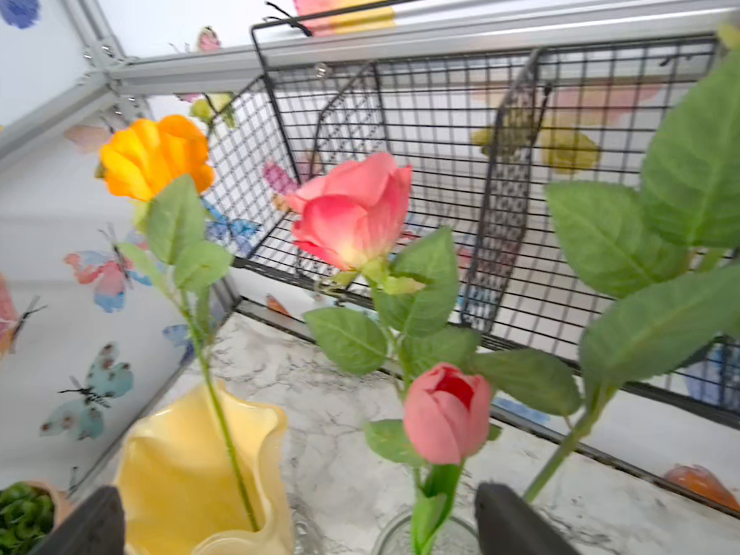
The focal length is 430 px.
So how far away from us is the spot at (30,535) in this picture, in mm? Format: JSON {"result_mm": 377}
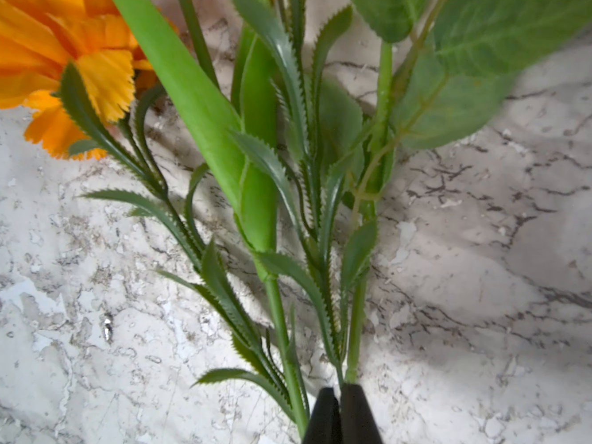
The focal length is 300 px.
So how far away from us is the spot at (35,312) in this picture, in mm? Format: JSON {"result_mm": 182}
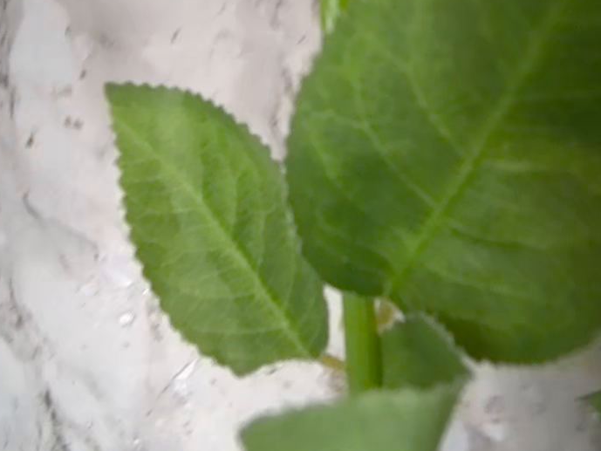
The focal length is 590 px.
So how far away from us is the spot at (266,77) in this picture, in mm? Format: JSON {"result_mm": 182}
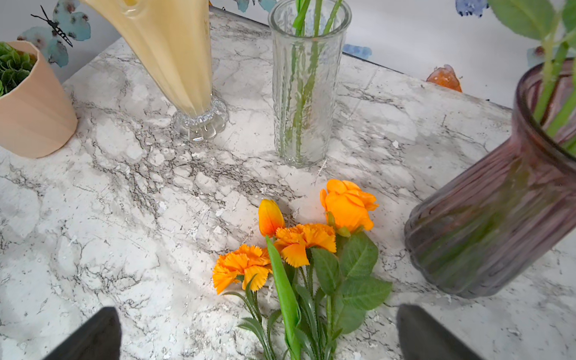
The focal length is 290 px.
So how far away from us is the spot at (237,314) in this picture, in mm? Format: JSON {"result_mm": 324}
